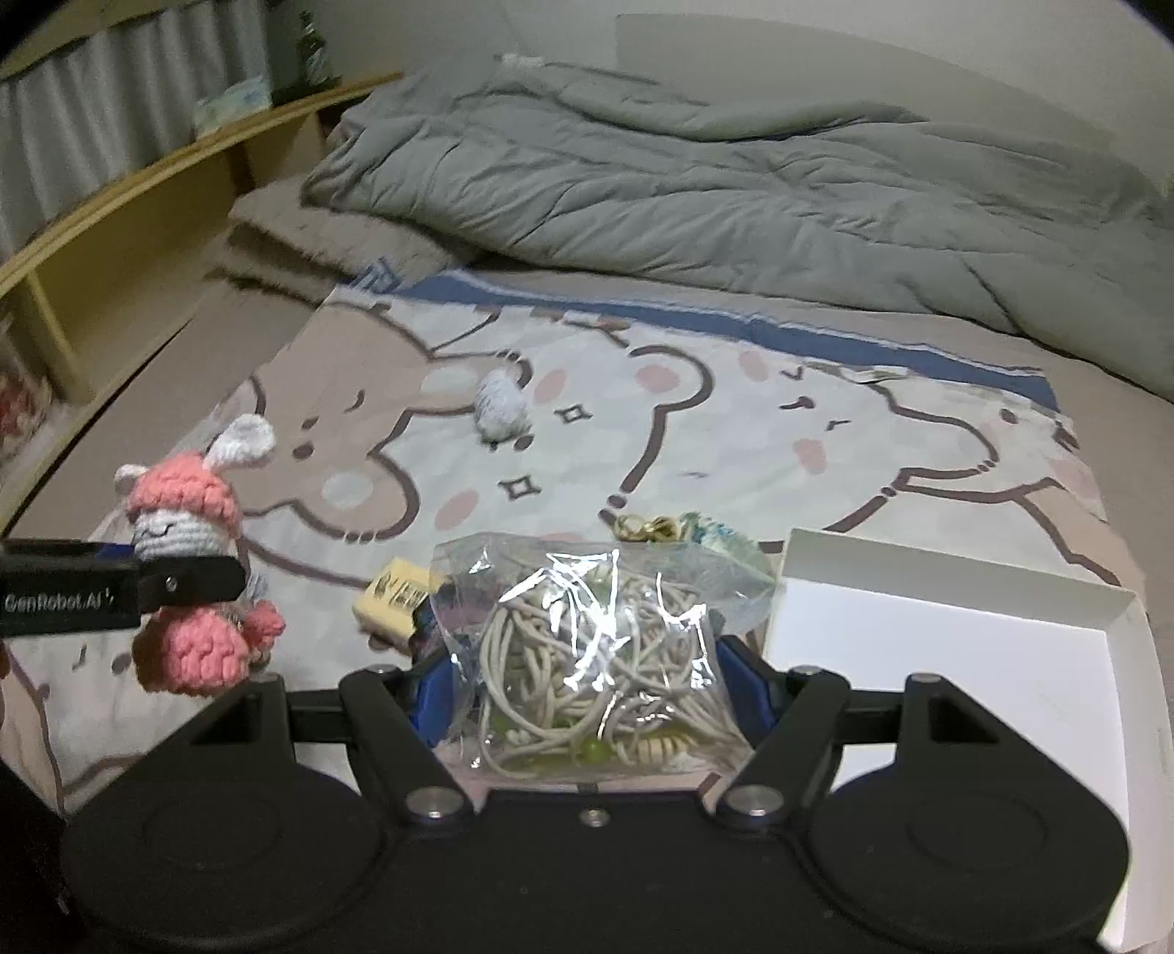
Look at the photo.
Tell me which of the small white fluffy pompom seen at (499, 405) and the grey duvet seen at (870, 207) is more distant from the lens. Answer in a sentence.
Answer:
The grey duvet lies farther out.
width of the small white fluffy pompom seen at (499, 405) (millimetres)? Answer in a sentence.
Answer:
That'd be about 48 mm.
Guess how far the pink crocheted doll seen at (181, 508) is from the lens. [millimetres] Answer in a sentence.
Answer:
I'd say 164 mm.
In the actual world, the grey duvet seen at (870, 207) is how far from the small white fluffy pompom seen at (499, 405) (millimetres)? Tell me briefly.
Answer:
About 625 mm apart.
